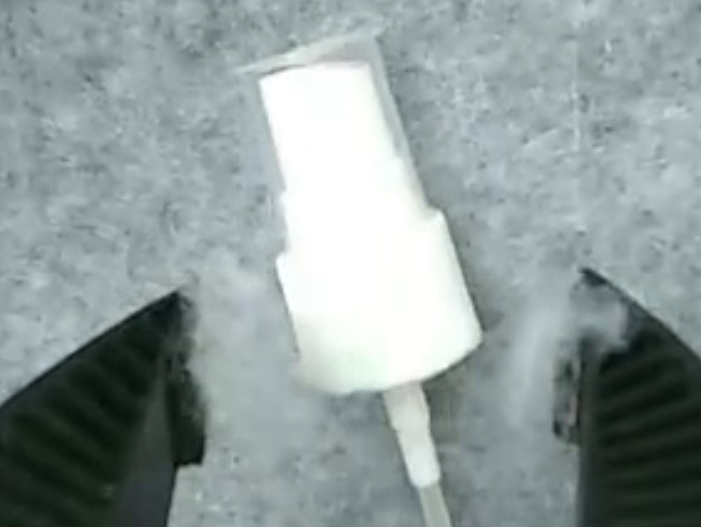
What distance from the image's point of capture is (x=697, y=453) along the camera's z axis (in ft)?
0.355

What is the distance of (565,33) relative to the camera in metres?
0.144

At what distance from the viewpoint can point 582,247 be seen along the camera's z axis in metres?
0.153

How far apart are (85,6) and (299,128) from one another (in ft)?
0.115

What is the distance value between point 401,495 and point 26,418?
0.076 m

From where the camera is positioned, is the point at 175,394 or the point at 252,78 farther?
the point at 252,78

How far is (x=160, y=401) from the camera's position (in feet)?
0.377

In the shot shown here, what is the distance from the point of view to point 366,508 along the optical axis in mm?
172

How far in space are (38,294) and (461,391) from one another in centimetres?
6.4

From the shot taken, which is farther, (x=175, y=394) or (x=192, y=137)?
(x=192, y=137)

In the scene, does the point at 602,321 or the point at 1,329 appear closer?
the point at 602,321

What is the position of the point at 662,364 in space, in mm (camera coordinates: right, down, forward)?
(33, 10, 124)

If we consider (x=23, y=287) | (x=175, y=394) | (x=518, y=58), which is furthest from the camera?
(x=23, y=287)

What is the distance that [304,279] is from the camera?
0.495 feet

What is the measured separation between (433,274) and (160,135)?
4.3cm

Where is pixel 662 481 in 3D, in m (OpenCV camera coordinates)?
(0.027, 0.019, 0.104)

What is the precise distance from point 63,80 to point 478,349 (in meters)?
0.070

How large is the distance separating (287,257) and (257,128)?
0.060 ft

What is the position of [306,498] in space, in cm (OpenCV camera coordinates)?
(-0.7, 3.5, 17.2)

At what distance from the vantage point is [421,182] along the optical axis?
15.3 cm

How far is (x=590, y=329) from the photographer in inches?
5.22

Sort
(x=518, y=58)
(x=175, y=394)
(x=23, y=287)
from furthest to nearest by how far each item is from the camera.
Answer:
1. (x=23, y=287)
2. (x=518, y=58)
3. (x=175, y=394)

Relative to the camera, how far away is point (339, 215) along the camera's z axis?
0.147 metres
